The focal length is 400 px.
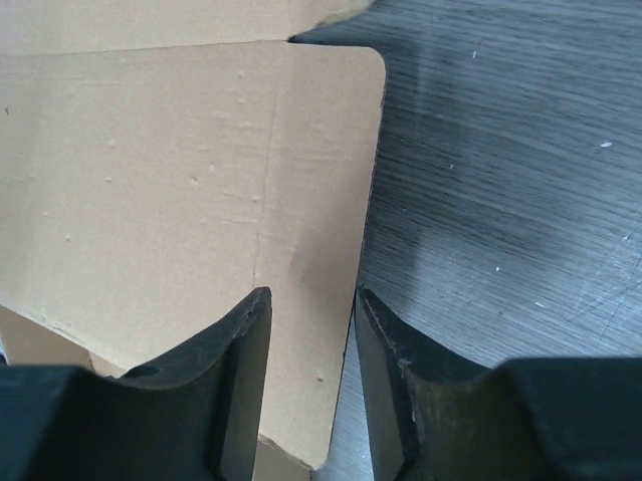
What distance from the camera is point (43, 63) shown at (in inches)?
9.84

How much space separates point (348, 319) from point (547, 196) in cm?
9.0

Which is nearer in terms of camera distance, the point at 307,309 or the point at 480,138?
the point at 480,138

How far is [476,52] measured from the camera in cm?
14.0

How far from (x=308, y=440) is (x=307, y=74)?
0.535 feet

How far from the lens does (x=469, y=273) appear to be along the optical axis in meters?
0.17

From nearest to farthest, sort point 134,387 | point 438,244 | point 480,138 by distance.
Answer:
point 134,387, point 480,138, point 438,244

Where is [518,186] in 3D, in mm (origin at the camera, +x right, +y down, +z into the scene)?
(74, -20, 148)

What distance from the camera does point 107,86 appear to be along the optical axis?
0.717 feet

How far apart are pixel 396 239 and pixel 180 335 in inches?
4.85

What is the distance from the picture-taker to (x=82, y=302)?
0.24 meters

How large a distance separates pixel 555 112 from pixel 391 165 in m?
0.06

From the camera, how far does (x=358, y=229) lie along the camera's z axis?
0.16 m

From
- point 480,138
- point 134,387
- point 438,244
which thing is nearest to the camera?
point 134,387

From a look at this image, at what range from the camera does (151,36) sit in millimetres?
202

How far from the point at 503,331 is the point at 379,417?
103 millimetres

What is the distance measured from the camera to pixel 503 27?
134 mm

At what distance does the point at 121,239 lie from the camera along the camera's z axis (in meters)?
0.22

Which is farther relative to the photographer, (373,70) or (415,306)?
(415,306)

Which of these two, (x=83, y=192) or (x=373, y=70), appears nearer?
(x=373, y=70)

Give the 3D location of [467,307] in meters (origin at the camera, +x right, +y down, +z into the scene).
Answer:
(0.065, 0.030, 0.175)

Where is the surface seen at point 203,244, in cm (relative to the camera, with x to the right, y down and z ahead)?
(-5.8, 0.2, 19.2)

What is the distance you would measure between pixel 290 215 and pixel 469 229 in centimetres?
7.4
